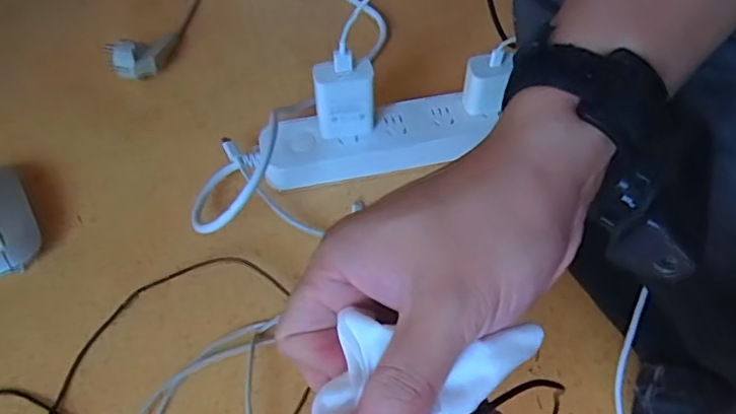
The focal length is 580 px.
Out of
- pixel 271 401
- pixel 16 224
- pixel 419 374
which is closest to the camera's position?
pixel 419 374

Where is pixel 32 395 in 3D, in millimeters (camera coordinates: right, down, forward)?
(-228, 128, 397)

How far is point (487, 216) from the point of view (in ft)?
0.655

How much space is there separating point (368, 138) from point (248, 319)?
0.177 m

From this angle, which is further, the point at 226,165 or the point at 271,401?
the point at 226,165

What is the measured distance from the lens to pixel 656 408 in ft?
1.107

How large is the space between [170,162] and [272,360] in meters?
0.216

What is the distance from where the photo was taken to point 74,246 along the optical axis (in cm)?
47.4

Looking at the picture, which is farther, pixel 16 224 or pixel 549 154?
pixel 16 224

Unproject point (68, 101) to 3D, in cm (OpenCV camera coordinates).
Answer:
(-29.3, -10.3, 57.2)

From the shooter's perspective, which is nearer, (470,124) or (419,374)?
(419,374)

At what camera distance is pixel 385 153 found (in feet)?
1.611

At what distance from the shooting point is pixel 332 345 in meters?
0.218

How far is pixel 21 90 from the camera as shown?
57.6 cm

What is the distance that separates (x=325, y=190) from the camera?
501 millimetres

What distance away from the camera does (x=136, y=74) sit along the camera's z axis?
0.577m

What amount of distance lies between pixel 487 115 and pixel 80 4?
48.4 centimetres

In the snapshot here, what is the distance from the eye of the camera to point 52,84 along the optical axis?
1.917 ft

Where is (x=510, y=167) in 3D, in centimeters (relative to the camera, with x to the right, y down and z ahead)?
(5.0, -1.4, 20.7)

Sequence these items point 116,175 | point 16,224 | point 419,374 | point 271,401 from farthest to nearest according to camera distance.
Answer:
1. point 116,175
2. point 16,224
3. point 271,401
4. point 419,374

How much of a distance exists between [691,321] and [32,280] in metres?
0.460

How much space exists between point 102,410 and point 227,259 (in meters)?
0.132

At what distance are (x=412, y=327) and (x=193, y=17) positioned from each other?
0.549 metres
